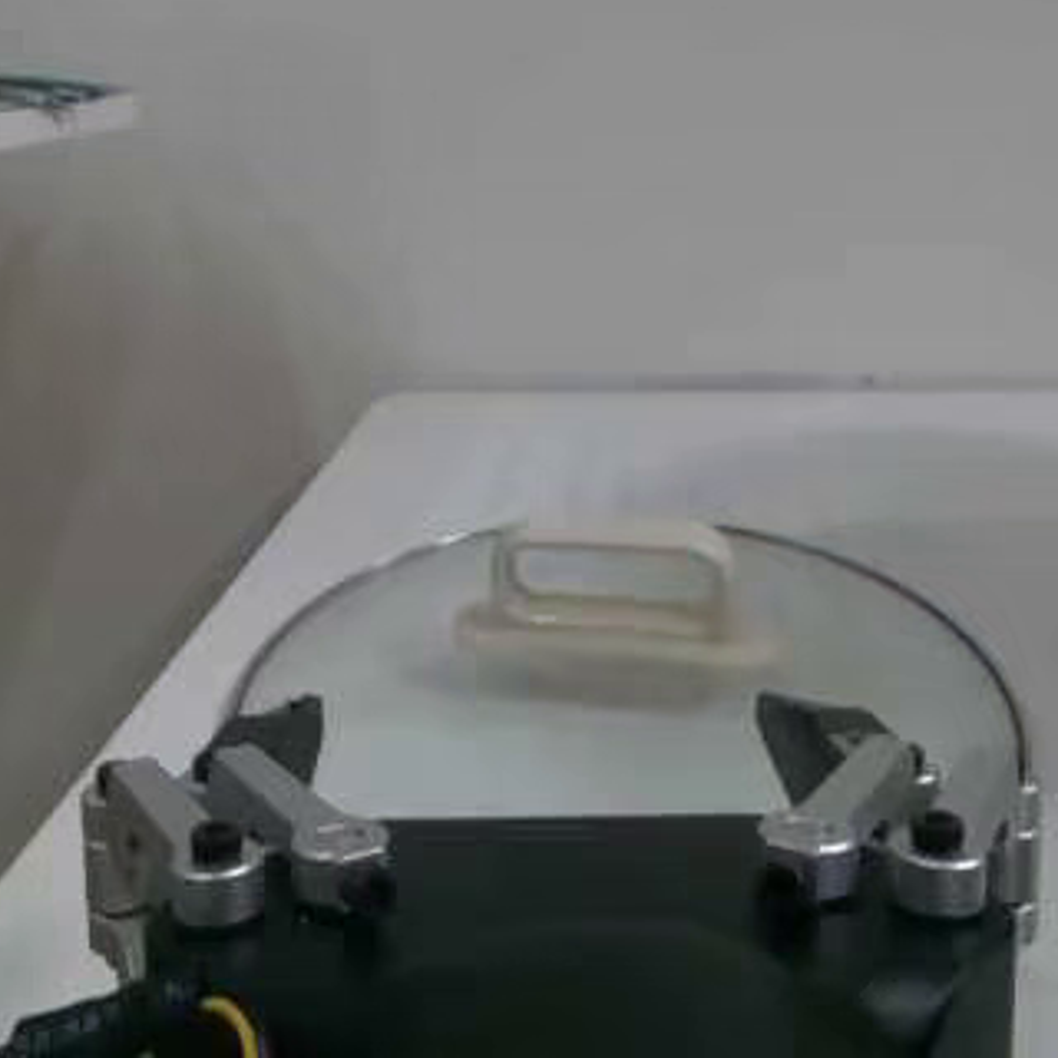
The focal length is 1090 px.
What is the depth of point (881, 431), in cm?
63.9
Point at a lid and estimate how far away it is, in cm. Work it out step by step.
Location: (537, 666)
Edges: (245, 677), (989, 661)
Size in the image = sqrt((989 - 245)**2 + (677 - 661)**2) = 744 px
True size ~ 28.8 cm
Distance = focal length * true size / size in the image = 1090 * 28.8 / 744 = 42.2 cm
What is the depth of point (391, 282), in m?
0.74
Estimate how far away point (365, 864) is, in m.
0.16
